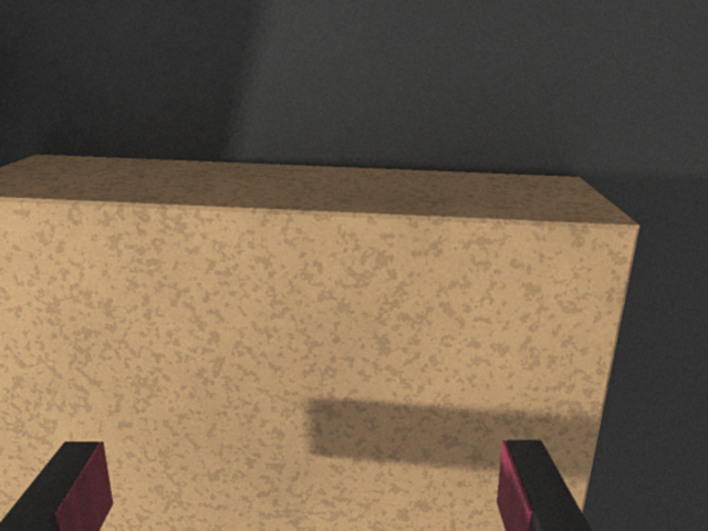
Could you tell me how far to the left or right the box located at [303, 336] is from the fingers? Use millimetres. left by 1mm
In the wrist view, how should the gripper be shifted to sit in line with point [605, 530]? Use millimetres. right by 95mm and down by 72mm
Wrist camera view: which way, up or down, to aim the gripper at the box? up
